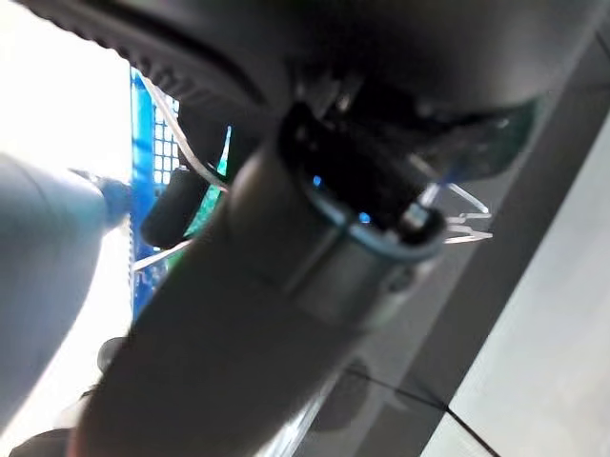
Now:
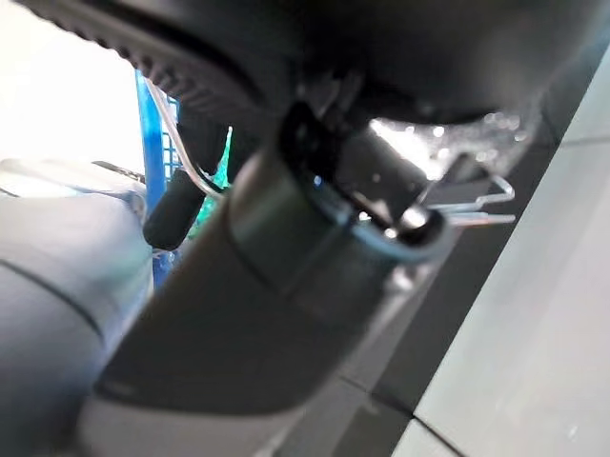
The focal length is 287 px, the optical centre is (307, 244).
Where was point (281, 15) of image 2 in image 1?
on the gripper
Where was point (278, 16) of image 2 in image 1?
on the gripper
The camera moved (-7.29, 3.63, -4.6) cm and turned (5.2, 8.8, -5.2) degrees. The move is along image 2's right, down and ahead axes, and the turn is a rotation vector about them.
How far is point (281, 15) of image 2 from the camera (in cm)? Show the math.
Same point in image 1: it moves with the camera, so can't triangulate
Depth: about 4.3 cm
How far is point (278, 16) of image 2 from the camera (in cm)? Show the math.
Same point in image 1: it moves with the camera, so can't triangulate
Depth: about 4.4 cm
